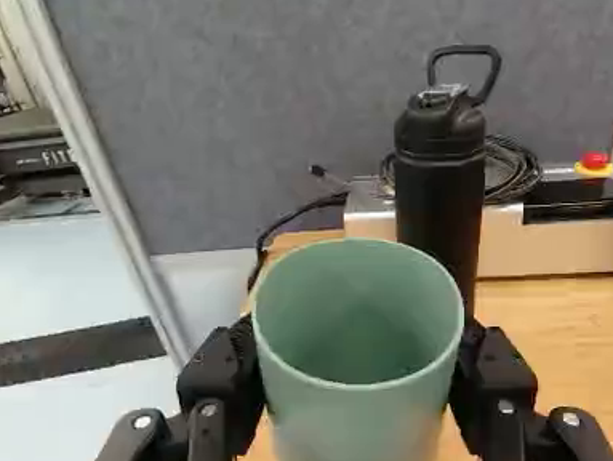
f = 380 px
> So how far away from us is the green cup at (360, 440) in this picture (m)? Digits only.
0.116
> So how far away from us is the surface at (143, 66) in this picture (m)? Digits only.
0.613
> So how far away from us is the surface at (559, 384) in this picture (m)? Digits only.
0.312
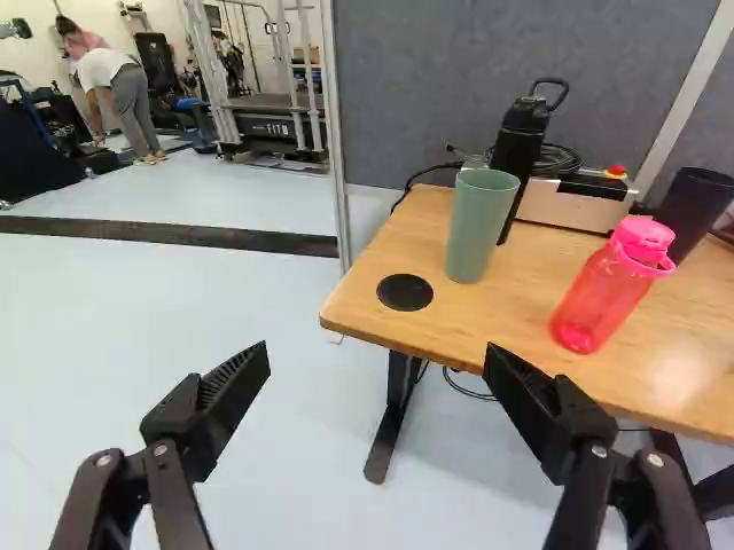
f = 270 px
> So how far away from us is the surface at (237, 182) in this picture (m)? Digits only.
2.743
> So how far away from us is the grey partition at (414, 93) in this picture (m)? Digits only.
0.741
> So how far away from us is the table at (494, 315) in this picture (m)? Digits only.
0.412
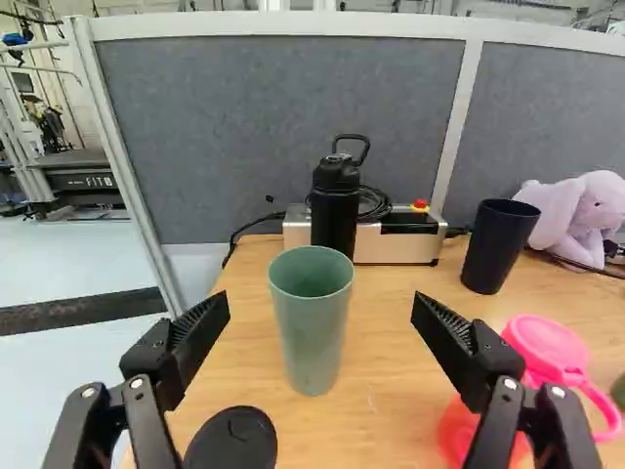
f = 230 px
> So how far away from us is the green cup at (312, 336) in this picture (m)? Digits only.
0.226
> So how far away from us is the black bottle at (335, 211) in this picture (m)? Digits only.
0.331
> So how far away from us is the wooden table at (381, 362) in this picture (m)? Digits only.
0.325
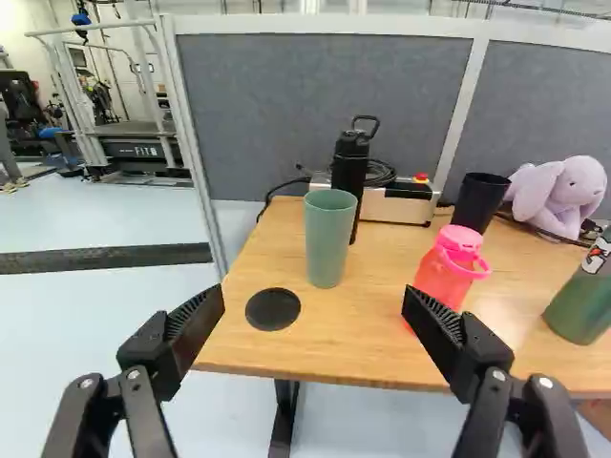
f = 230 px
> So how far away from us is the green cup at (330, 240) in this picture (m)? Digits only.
0.367
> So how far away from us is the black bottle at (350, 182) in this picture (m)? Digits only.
0.472
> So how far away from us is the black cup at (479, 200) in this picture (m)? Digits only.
0.486
